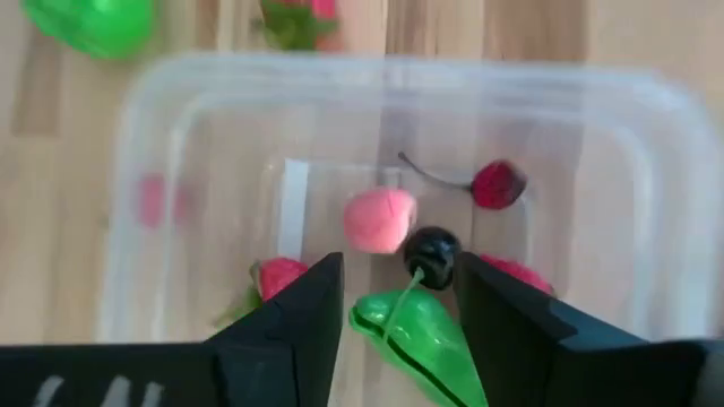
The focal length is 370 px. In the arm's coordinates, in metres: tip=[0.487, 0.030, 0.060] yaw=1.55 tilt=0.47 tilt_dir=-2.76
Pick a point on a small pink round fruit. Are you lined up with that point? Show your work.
Small pink round fruit: pixel (380, 210)
Spot straight below the gripper: (414, 256)
Gap right in the image ≈ -0.012 m
Gap up in the image ≈ 0.018 m
Image right, in the arm's axes = (cos(yaw), sin(yaw)) = (cos(1.55), sin(1.55)) = (0.021, 1.000)
Image up, in the arm's axes = (-sin(yaw), cos(yaw)) = (-1.000, 0.021)
Move = gap right · image right + gap up · image up = -0.012 · (0.021, 1.000) + 0.018 · (-1.000, 0.021) = (-0.018, -0.012) m
New position = tip + move = (0.487, 0.030) + (-0.018, -0.012) = (0.469, 0.018) m
Length of the move = √((-0.018)² + (-0.012)²) = 0.022 m
Lined up (within 0.02 m)? 0.022 ≥ 0.02, so no
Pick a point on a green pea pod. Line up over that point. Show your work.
Green pea pod: pixel (425, 349)
Spot straight below the gripper: (414, 256)
Gap right in the image ≈ 0.005 m
Gap up in the image ≈ -0.034 m
Image right, in the arm's axes = (cos(yaw), sin(yaw)) = (cos(1.55), sin(1.55)) = (0.021, 1.000)
Image up, in the arm's axes = (-sin(yaw), cos(yaw)) = (-1.000, 0.021)
Move = gap right · image right + gap up · image up = 0.005 · (0.021, 1.000) + (-0.034) · (-1.000, 0.021) = (0.034, 0.004) m
New position = tip + move = (0.487, 0.030) + (0.034, 0.004) = (0.521, 0.034) m
Length of the move = √(0.034² + 0.004²) = 0.034 m
Lined up already (within 0.02 m)? 0.034 ≥ 0.02, so no
